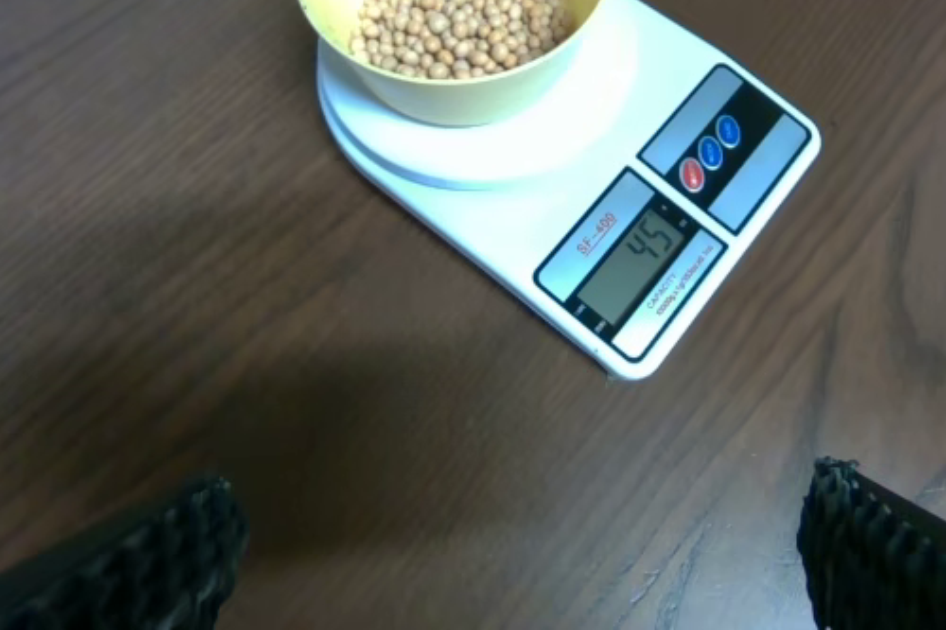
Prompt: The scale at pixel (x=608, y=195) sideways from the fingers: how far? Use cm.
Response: right 3.5 centimeters

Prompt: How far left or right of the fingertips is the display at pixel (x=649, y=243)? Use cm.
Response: right 5.2 centimeters

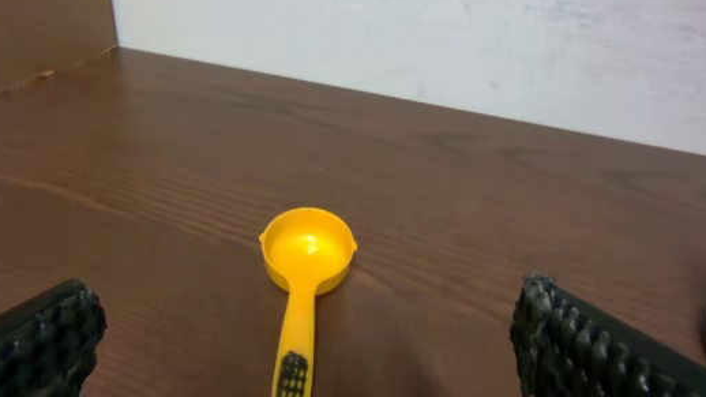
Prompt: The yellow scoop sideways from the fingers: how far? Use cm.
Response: left 0.3 centimeters

